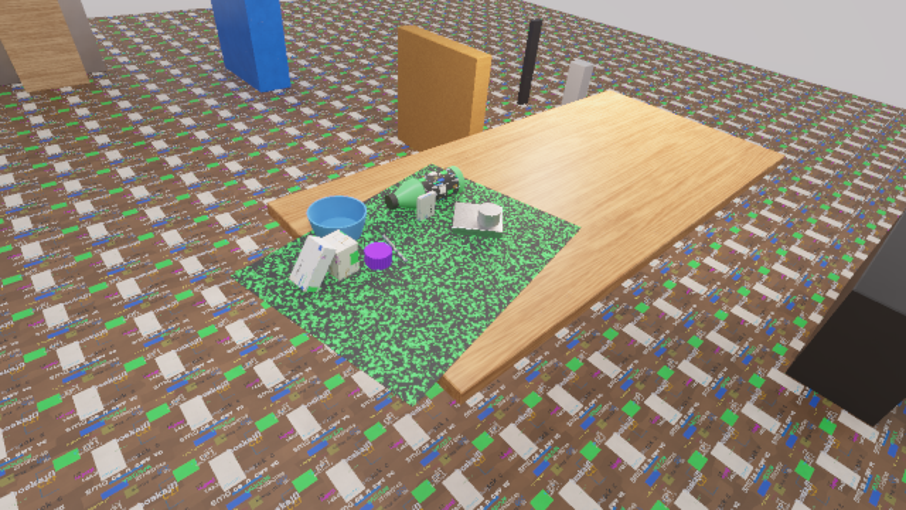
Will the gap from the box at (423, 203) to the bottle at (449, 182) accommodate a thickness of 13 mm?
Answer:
No
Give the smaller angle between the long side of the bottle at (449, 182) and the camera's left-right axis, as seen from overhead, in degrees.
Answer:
Approximately 39 degrees
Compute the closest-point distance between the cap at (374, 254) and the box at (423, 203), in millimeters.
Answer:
Approximately 116 mm
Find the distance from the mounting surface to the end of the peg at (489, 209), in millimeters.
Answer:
Approximately 27 mm
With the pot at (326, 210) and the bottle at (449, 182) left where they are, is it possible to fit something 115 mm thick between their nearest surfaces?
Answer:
No
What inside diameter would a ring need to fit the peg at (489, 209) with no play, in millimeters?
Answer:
Approximately 43 mm
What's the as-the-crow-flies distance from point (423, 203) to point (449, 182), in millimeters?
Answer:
Approximately 85 mm
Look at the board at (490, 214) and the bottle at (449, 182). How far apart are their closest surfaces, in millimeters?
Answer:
Approximately 24 mm
